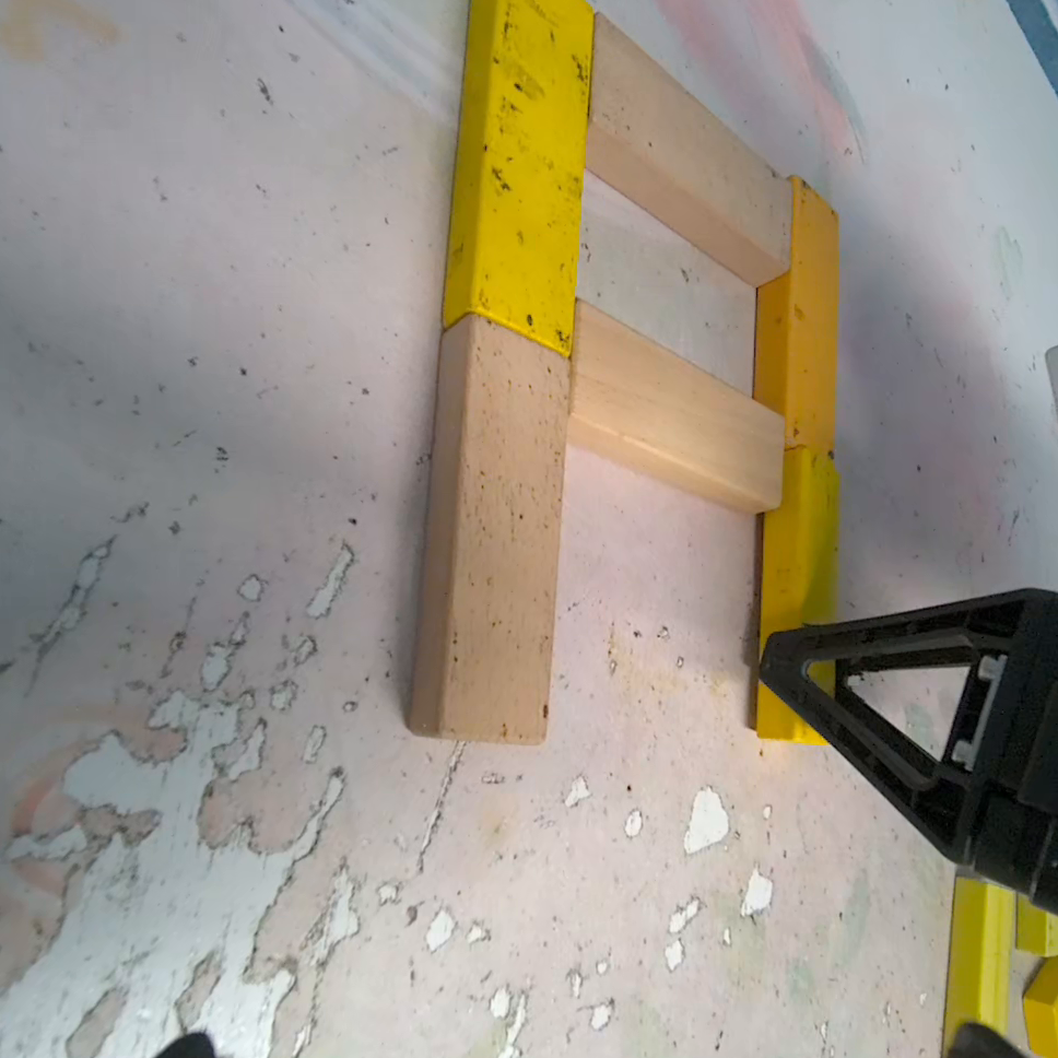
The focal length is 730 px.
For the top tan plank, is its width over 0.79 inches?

Yep.

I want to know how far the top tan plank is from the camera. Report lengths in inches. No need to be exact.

Around 8 inches.

